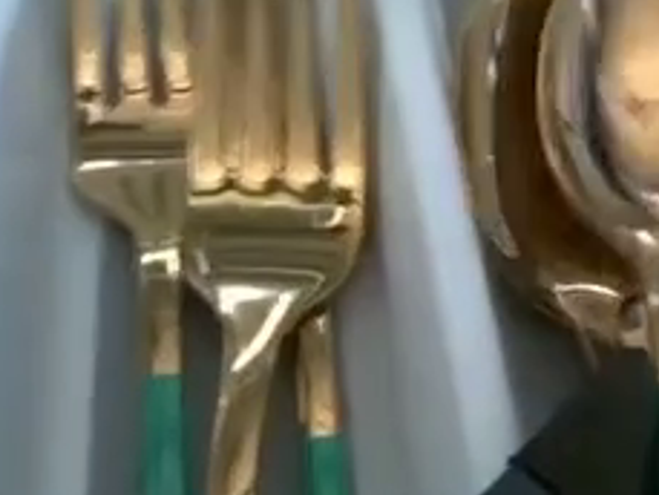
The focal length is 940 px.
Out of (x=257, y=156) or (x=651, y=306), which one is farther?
(x=257, y=156)

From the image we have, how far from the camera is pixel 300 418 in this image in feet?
0.412

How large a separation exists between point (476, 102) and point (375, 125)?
0.015 m

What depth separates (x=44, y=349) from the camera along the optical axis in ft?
0.422

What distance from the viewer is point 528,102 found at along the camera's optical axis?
13.2 centimetres

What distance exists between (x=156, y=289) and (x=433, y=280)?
37mm

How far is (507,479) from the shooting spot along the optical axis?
7.2cm

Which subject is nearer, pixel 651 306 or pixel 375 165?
pixel 651 306

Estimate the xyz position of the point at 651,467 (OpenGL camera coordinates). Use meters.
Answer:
(0.027, -0.019, -0.076)

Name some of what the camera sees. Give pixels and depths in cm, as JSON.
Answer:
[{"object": "spoon", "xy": [625, 70], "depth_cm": 12.6}]

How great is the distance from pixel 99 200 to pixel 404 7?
52 mm

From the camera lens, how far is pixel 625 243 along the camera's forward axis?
0.118m

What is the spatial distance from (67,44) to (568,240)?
0.264 ft

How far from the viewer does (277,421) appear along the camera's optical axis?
12.6cm

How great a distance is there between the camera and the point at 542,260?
0.125m

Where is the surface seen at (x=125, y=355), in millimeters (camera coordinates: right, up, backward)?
(-25, -14, -132)

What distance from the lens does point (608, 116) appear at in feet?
0.407
